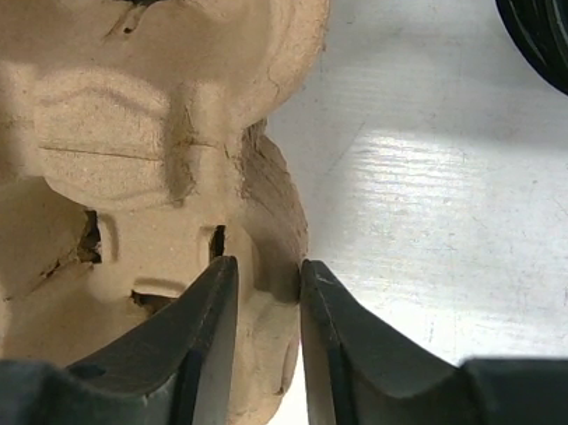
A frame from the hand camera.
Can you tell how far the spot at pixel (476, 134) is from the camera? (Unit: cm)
18.7 cm
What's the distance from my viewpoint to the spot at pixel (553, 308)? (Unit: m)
0.209 m
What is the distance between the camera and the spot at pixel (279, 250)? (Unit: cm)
14.4 cm
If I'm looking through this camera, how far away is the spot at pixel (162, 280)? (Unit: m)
0.198 m
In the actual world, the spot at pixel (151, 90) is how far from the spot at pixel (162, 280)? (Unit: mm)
91 mm
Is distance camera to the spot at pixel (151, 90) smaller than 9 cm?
No
